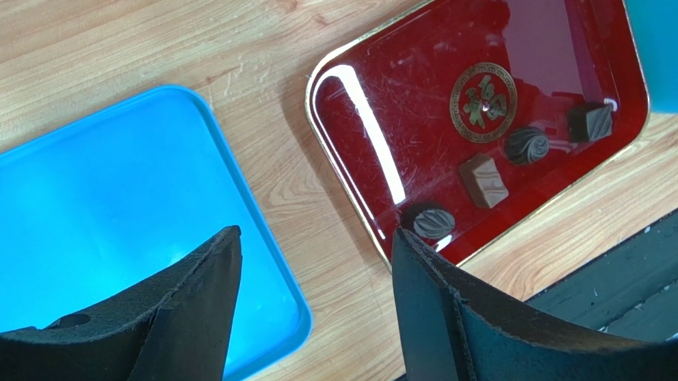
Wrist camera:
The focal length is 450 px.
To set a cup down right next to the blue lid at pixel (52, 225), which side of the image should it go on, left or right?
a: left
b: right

a

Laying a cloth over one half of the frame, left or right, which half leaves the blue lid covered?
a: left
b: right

a

